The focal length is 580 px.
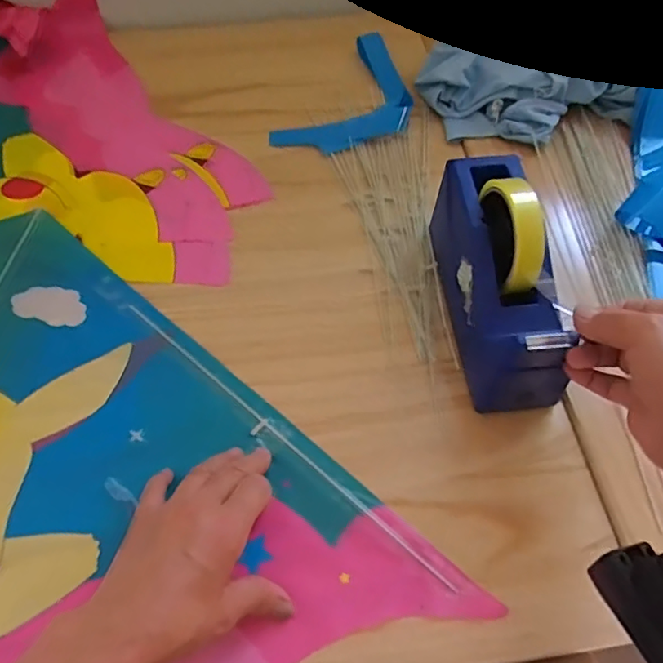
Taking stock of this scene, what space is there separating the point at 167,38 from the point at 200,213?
0.276 metres

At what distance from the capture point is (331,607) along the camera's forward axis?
0.405m

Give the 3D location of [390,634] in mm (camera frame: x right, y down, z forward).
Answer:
(40, 207, 395)

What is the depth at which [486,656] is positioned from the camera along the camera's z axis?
0.386m

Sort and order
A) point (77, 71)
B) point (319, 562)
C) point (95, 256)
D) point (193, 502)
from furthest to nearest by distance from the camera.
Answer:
point (77, 71) → point (95, 256) → point (319, 562) → point (193, 502)

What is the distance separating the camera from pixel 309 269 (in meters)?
0.556

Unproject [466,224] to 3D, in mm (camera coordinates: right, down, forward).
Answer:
(111, -87, 474)

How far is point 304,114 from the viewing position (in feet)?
2.165

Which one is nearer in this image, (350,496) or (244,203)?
(350,496)

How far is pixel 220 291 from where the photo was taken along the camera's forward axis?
54.8 centimetres

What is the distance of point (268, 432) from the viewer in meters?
0.466

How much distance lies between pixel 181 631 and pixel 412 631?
162mm

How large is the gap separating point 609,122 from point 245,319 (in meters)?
0.473

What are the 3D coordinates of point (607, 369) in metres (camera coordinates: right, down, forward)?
(0.193, 0.027, 0.405)

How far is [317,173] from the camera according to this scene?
0.617 metres

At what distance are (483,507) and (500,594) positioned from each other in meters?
0.060

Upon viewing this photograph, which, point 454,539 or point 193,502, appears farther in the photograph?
point 454,539

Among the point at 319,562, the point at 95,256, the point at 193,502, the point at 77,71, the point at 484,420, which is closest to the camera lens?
the point at 193,502

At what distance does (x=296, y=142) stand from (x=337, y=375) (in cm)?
28.8

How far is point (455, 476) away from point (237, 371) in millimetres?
199

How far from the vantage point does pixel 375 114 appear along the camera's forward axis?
0.655m

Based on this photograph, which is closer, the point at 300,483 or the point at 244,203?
the point at 300,483

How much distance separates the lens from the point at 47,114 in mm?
665
